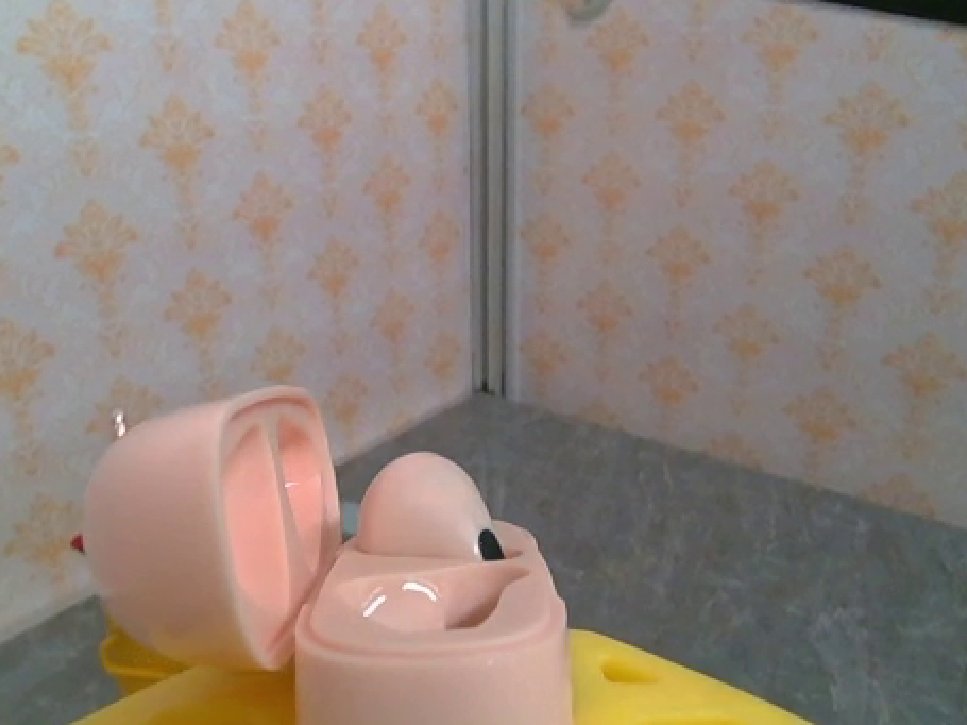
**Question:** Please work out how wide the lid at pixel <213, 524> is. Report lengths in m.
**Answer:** 0.020m

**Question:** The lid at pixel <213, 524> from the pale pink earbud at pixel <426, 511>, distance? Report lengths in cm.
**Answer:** 2.6cm

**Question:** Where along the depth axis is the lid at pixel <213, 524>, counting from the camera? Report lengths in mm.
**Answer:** 57mm

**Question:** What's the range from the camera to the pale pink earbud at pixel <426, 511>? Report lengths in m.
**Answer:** 0.079m

